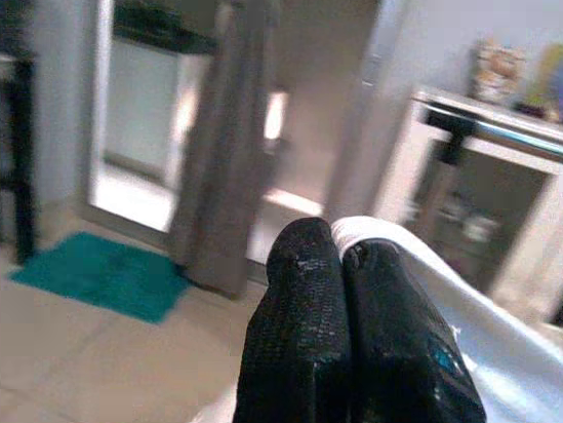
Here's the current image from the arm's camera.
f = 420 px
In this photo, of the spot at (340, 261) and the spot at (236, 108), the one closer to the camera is the spot at (340, 261).
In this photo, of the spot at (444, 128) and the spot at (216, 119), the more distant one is the spot at (216, 119).
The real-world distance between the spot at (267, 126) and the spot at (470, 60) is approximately 54.9 centimeters.
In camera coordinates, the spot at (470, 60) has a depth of 104.1 centimeters.
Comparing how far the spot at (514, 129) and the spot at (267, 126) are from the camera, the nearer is the spot at (514, 129).
